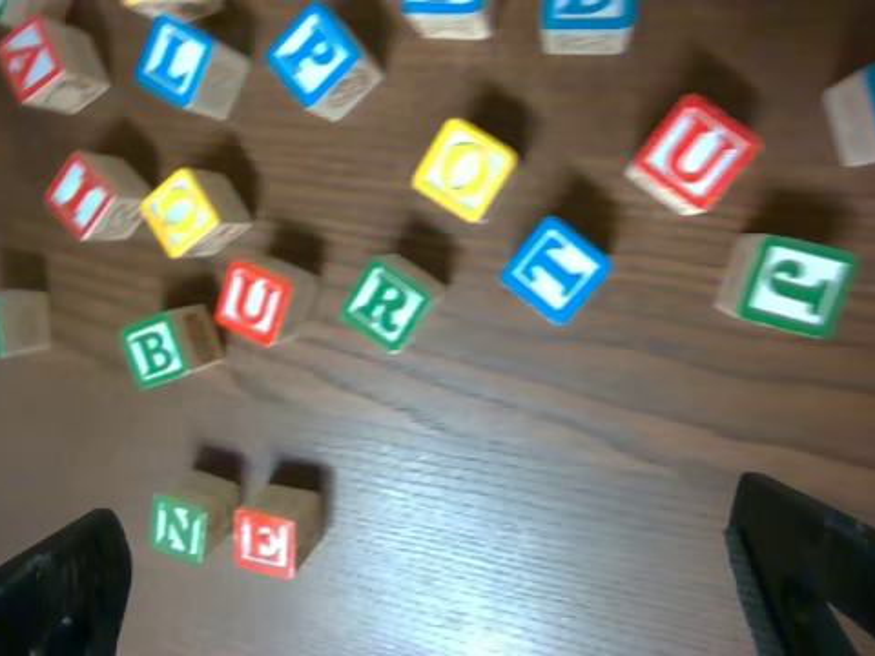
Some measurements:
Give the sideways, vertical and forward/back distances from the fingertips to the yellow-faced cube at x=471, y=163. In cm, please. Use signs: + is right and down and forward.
[+2.2, -3.4, +15.5]
